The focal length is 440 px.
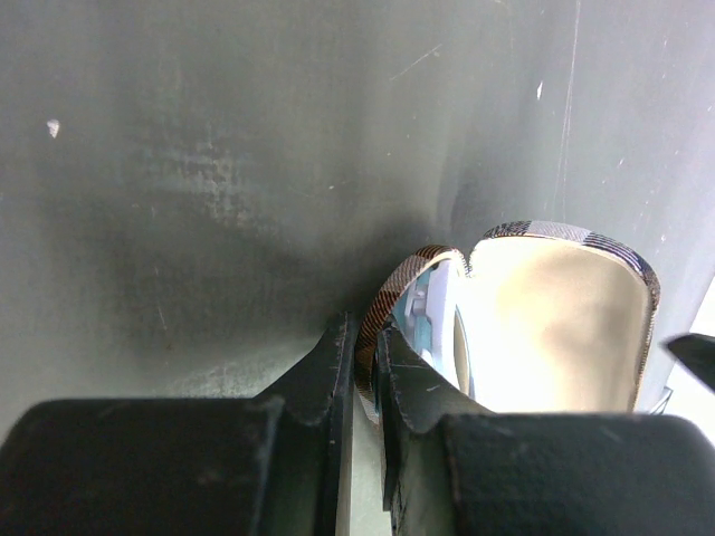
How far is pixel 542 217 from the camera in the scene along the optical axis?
21.8 cm

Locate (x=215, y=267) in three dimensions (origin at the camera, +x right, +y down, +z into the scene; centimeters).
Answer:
(-3.8, 0.0, 11.3)

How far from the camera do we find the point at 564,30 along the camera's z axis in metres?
0.174

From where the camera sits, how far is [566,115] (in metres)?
0.199

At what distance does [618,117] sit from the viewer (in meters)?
0.234

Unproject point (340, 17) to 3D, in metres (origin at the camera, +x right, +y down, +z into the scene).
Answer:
(-0.006, -0.064, 0.110)

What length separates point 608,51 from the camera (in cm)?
20.3

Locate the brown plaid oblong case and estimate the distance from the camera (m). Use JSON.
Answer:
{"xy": [559, 318], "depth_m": 0.159}

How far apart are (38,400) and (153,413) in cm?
8.6

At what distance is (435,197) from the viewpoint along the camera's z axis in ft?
0.522

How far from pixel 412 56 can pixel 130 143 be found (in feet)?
0.275

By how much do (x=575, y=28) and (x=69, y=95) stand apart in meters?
0.186

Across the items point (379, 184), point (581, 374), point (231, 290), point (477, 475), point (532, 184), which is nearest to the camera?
point (477, 475)

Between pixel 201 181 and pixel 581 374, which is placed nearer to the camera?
pixel 201 181

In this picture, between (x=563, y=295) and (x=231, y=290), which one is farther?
(x=563, y=295)

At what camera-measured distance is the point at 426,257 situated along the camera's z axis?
14.3 centimetres

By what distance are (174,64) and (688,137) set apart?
0.370 m

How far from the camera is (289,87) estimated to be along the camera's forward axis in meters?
0.108
